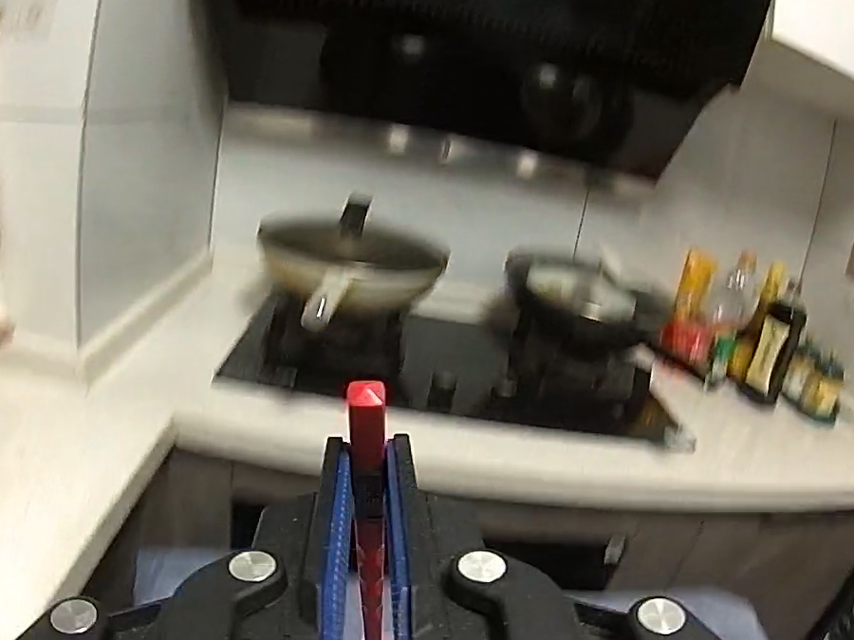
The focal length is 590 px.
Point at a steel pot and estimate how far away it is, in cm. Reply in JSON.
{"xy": [342, 265], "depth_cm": 86.5}
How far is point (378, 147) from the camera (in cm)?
112.7
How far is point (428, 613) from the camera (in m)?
0.071
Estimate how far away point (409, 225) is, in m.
1.219
